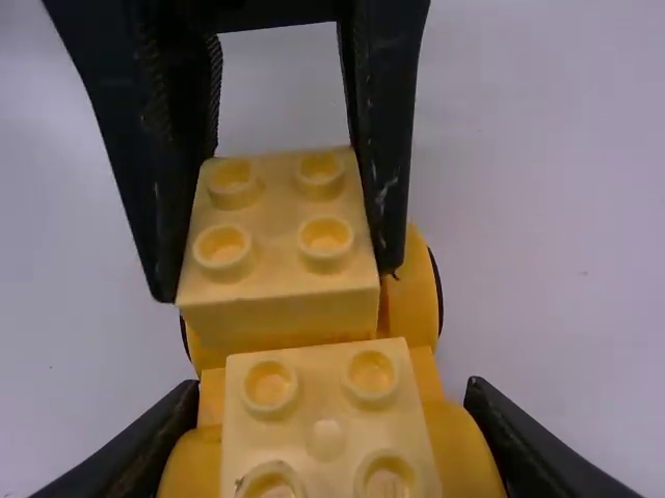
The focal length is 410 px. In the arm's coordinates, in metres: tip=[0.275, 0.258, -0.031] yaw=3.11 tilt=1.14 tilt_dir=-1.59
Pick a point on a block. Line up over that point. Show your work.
Block: at (324, 420)
Going straight down, the gripper lands at: (336, 402)
Gap right in the image ≈ -0.001 m
Gap up in the image ≈ -0.013 m
Image right, in the arm's axes = (cos(yaw), sin(yaw)) = (cos(3.11), sin(3.11)) = (-1.000, 0.032)
Image up, in the arm's axes = (-sin(yaw), cos(yaw)) = (-0.032, -1.000)
Move = gap right × image right + gap up × image up = -0.001 × (-1.000, 0.032) + (-0.013) × (-0.032, -1.000) = (0.001, 0.013) m
Goal = tip + move = (0.275, 0.258) + (0.001, 0.013) = (0.276, 0.271) m
Distance to move = √(0.001² + 0.013²) = 0.013 m
Lined up already (within 0.02 m)? 0.013 < 0.02, so yes
